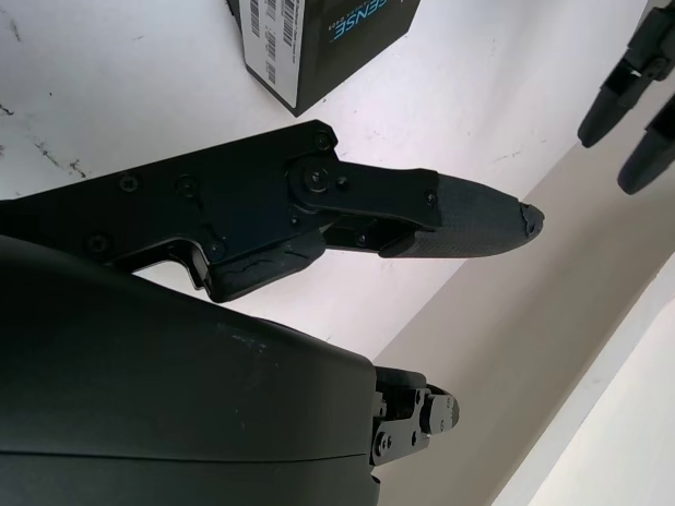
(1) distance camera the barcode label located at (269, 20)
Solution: Judging by eye, the barcode label located at (269, 20) is 189 millimetres from the camera.
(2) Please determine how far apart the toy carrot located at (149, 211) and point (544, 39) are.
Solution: I can't tell, because I don't see any toy carrot.
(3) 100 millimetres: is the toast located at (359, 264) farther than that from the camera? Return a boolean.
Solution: The camera can't see the toast from here.
